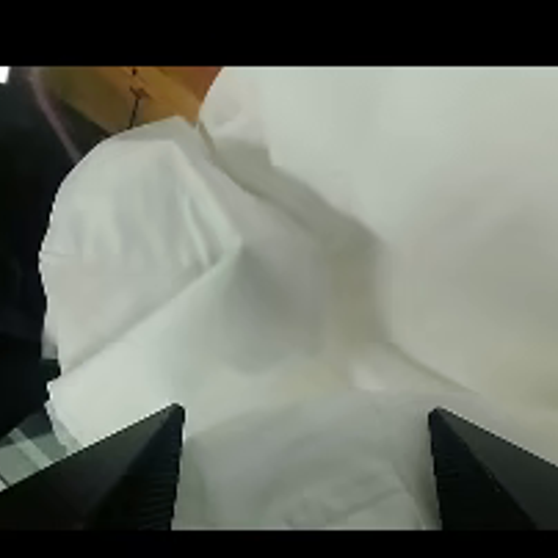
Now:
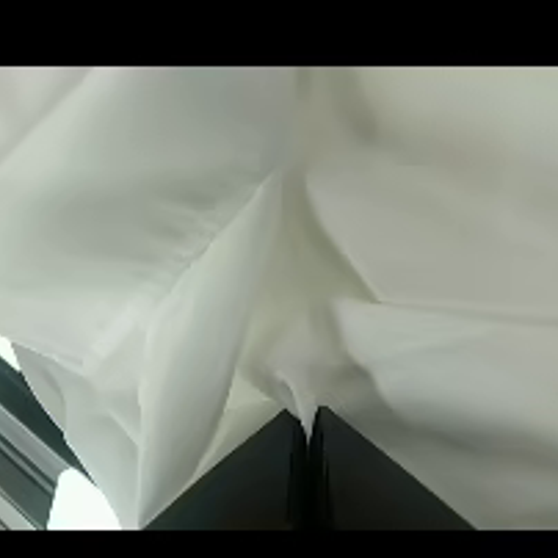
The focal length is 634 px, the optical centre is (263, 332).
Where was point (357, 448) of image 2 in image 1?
on the gripper
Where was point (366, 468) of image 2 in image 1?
on the gripper
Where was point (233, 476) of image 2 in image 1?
on the gripper
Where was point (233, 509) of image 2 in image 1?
on the gripper
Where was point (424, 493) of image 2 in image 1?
on the gripper
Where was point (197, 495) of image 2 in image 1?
on the gripper
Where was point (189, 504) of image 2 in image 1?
on the gripper
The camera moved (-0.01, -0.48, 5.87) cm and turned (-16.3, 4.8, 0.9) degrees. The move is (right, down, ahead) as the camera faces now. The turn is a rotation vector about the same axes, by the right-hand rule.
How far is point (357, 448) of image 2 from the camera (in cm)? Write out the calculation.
In image 1: it moves with the camera, so can't triangulate
Depth ≈ 14.0 cm
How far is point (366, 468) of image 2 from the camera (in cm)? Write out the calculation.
In image 1: it moves with the camera, so can't triangulate
Depth ≈ 12.9 cm
